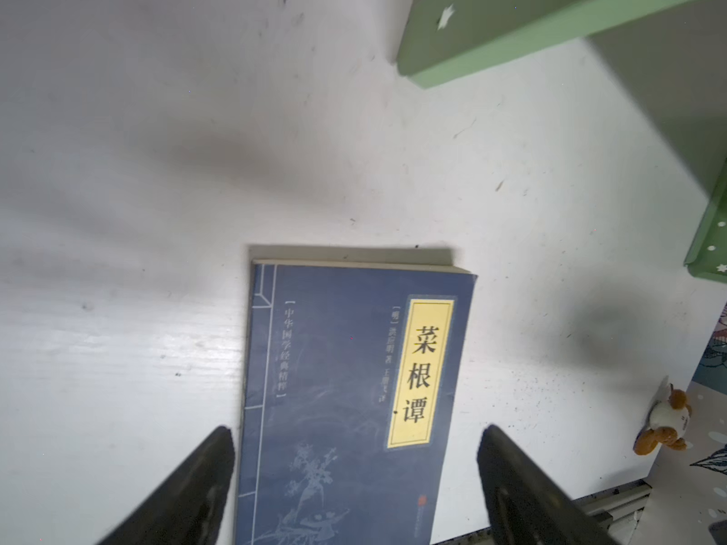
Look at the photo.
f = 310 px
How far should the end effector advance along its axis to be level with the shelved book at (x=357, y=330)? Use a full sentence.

For the fingertips to be even with the shelved book at (x=357, y=330), the arm must advance 7.2 cm.

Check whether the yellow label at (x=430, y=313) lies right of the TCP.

Yes

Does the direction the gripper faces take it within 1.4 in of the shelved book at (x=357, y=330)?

Yes

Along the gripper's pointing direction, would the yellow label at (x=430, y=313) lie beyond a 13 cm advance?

No

